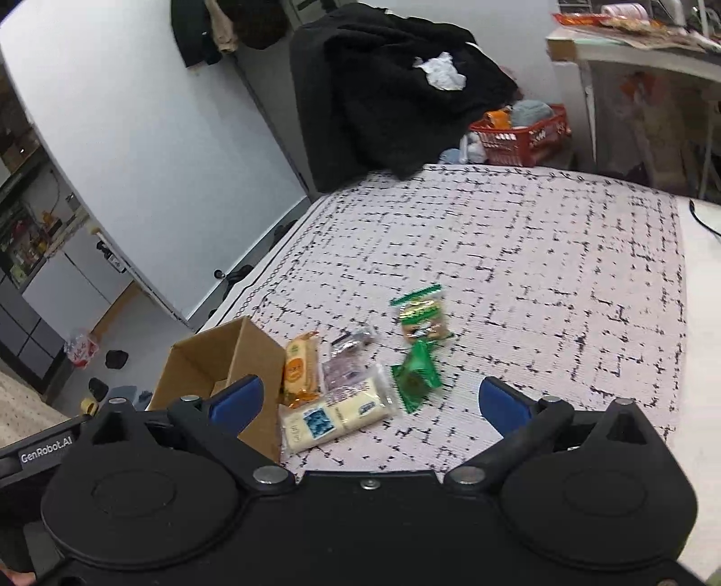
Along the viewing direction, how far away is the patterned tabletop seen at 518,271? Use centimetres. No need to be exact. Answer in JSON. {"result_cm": 36}
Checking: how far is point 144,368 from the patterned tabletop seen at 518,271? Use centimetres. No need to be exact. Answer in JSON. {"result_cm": 170}
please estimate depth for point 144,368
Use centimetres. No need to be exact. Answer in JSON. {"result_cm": 138}
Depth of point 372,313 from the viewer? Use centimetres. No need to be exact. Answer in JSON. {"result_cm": 42}
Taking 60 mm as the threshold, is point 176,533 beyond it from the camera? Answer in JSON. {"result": false}
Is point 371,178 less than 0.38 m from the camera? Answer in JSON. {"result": false}
